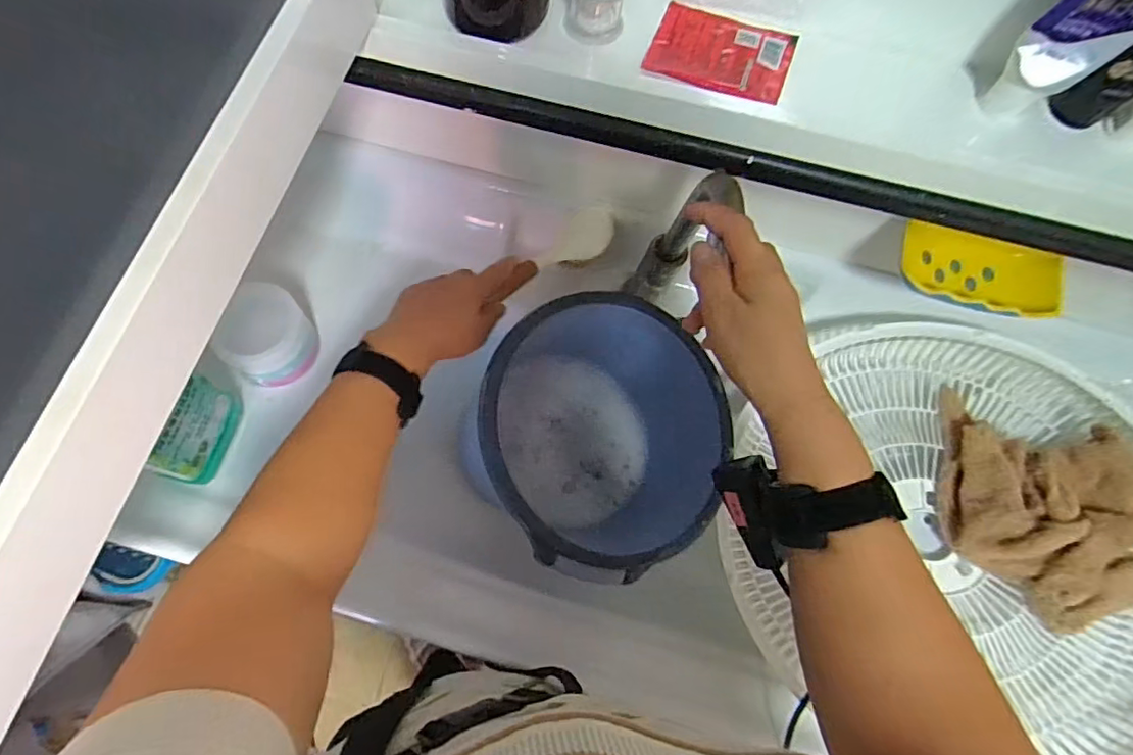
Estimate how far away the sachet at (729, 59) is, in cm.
37.6
